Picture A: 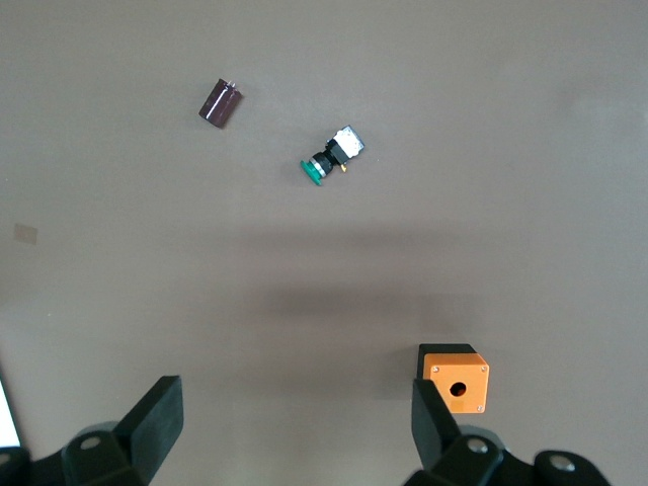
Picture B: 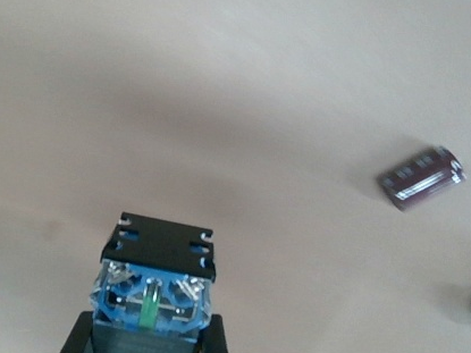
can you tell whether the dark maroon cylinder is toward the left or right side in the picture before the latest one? left
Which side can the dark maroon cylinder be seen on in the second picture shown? right
